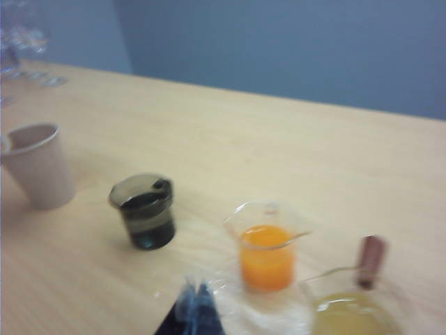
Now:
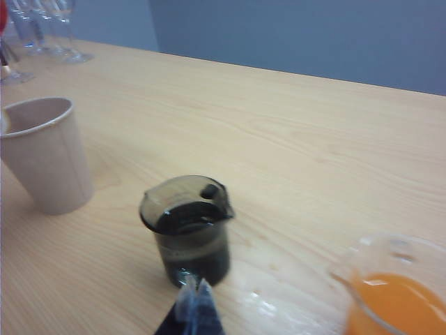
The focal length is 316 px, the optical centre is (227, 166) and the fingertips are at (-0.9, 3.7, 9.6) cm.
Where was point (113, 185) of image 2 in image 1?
[90, 187]
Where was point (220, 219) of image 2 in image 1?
[162, 197]
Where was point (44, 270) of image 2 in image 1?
[43, 245]
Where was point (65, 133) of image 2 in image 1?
[54, 149]
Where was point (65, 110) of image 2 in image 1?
[54, 132]
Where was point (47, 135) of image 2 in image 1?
[40, 151]
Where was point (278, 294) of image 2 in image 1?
[204, 246]
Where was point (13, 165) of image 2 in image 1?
[16, 174]
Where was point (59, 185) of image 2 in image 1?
[50, 188]
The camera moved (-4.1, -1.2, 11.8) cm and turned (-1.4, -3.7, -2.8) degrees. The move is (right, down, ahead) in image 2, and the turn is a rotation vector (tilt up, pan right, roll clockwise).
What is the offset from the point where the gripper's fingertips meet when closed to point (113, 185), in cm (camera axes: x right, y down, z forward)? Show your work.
In image 1: (90, 187)
Lens distortion: small, but there's too little parallax to triangulate reliably
Estimated depth ≈ 33.4 cm
Right of the camera = (x − centre x) × depth / focal length = (113 − 227) × 33.4 / 316 = -12.0 cm
Down from the camera = (y − centre y) × depth / focal length = (185 − 166) × 33.4 / 316 = 2.0 cm
Offset = (right, down, depth) − fingertips = (-12.0, 2.0, 33.4) − (-0.9, 3.7, 9.6) = (-11.1, -1.7, 23.8) cm
Between the fingers? no
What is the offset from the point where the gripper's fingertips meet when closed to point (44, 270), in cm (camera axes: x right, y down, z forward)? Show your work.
In image 1: (43, 245)
Lens distortion: small
Without the rotation = (43, 245) rotated by (1.4, 3.7, 2.8) degrees = (67, 226)
Shift in y = 226 − 270 = -44 px
Pixels from centre = 226 − 166 = 60 px
Depth = (focal length × move down − pixels from centre × move ahead) / shift = (316 × (-1.2) − 60 × 11.8) / (-44) = (-379.2 − 708) / (-44) = -1087.2 / (-44) = 24.7 cm
Right of the camera ≈ -14.1 cm
Down from the camera ≈ 8.1 cm
Offset = (right, down, depth) − fingertips = (-14.1, 8.1, 24.7) − (-0.9, 3.7, 9.6) = (-13.2, 4.4, 15.1) cm
Between the fingers? no
